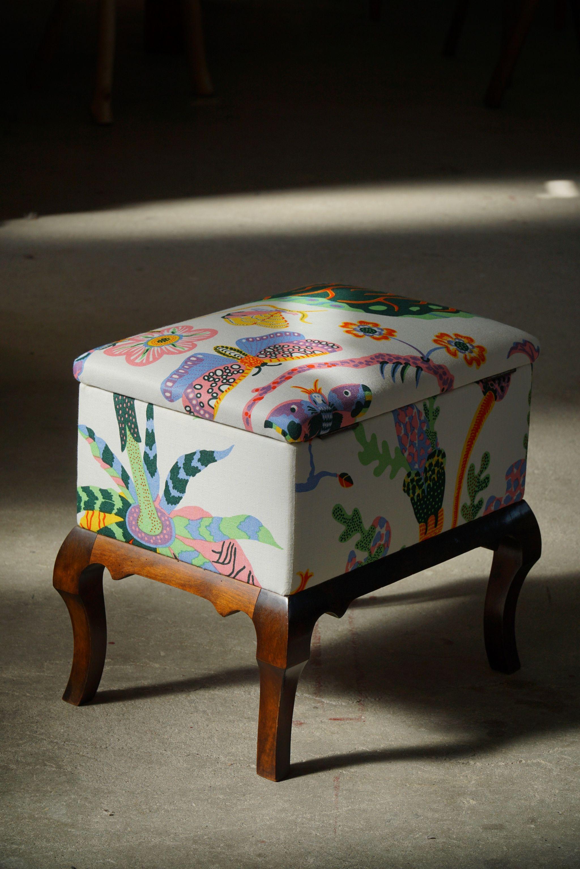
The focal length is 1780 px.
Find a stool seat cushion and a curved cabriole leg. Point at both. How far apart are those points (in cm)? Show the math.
Stool seat cushion: at (308, 361), depth ≈ 194.7 cm
Curved cabriole leg: at (278, 675), depth ≈ 191.8 cm
Gap in the image plane ≈ 34.2 cm
Depth gap = 194.7 - 191.8 = 2.9 cm
Straight-line distance = sqrt(gap in the image plane^2 + depth gap^2) = sqrt(34.2^2 + 2.9^2) = 34.3 cm
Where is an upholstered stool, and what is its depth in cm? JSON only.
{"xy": [301, 469], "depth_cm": 187.3}
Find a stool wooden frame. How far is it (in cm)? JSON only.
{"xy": [290, 612], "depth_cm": 189.5}
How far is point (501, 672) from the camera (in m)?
2.24
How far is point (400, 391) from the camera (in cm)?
193.6
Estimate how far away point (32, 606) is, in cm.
236.6
